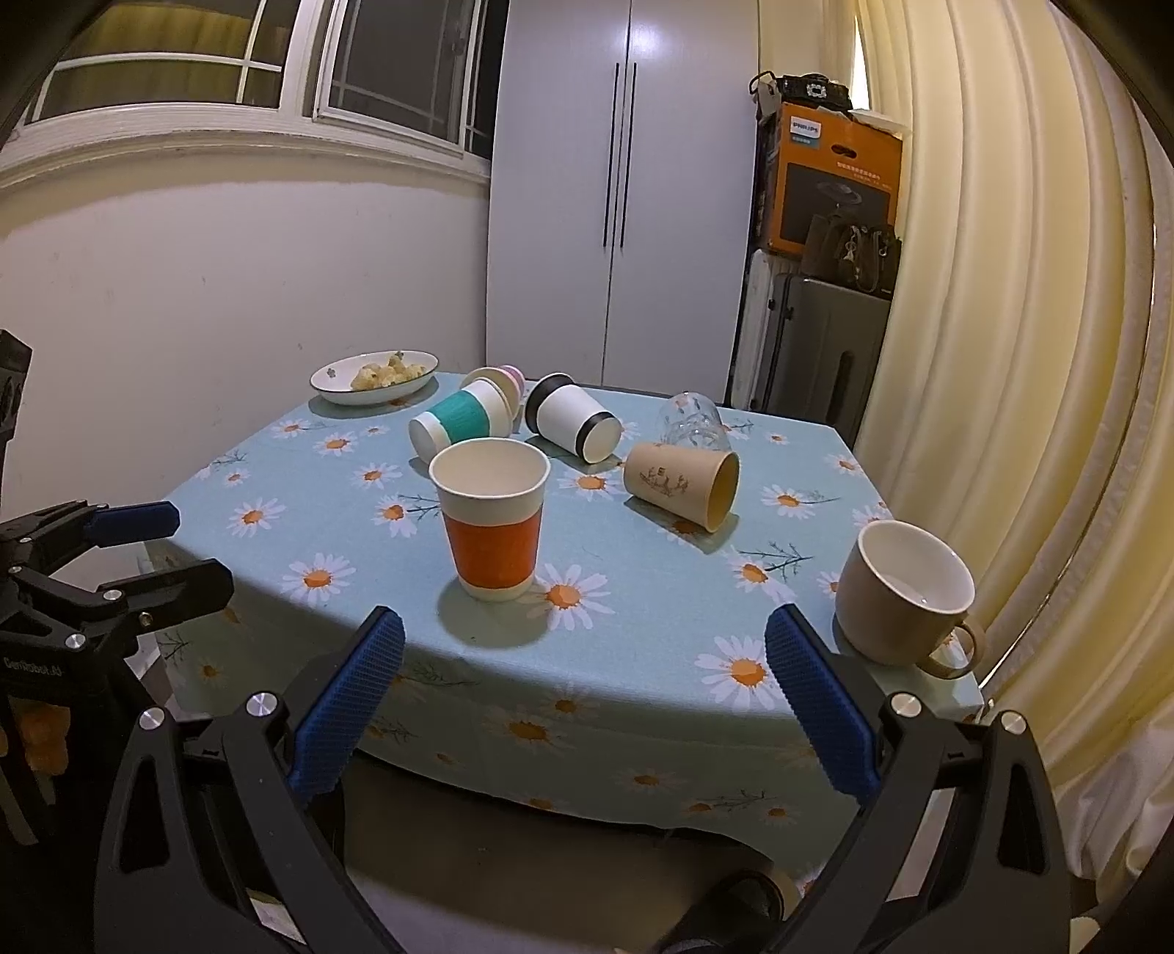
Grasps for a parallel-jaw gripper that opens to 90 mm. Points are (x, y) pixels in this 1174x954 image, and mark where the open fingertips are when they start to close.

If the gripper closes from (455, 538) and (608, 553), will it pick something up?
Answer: No

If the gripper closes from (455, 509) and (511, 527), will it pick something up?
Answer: No

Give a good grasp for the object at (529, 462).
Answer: [[421, 508], [560, 500]]

